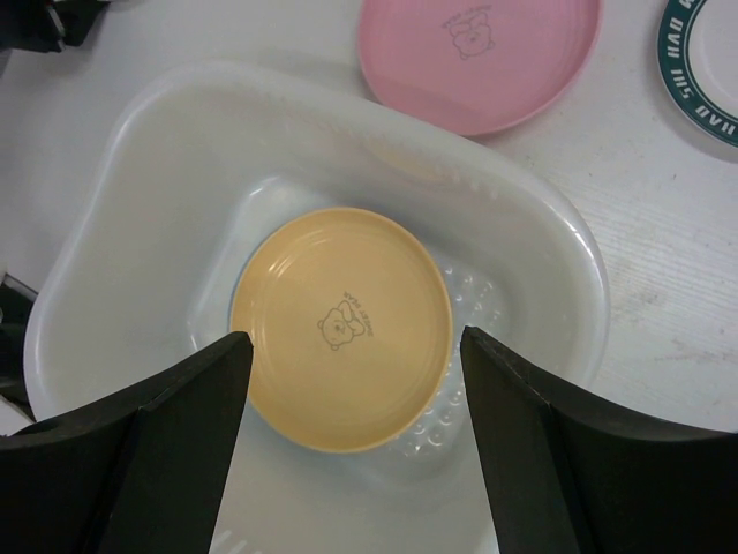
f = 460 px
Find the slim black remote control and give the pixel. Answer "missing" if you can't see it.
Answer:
missing
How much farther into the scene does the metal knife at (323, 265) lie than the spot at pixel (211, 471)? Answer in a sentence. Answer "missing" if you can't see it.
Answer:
missing
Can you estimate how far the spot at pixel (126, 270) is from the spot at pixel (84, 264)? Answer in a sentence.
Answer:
I'd say 4 centimetres.
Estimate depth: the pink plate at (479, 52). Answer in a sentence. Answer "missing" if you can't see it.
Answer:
It's roughly 39 centimetres from the lens.
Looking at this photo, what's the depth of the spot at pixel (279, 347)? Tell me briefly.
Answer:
Close to 40 centimetres.
